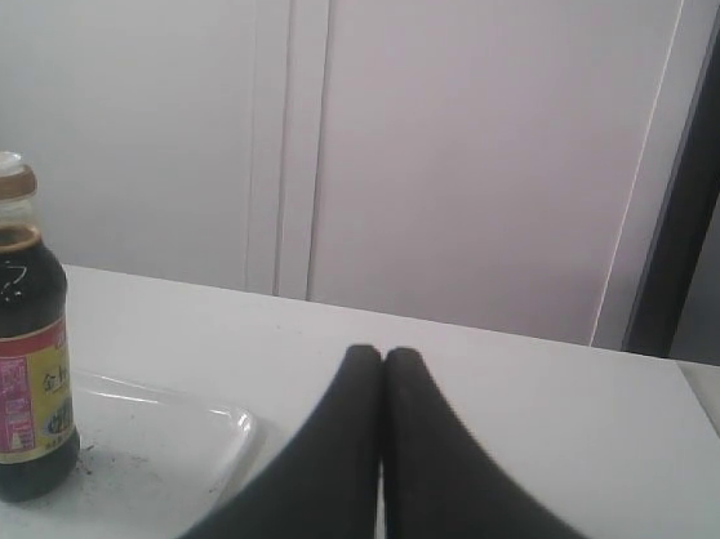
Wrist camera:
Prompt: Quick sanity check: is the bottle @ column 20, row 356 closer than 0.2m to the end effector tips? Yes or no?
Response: No

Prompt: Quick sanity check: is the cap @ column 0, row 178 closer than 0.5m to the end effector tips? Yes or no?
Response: Yes

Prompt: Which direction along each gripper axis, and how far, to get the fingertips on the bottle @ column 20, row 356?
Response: 0.222m to the left / 0.143m down / 0.246m forward

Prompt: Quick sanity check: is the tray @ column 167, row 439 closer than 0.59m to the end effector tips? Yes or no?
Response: Yes

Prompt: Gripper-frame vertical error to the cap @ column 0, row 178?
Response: 0.031m down

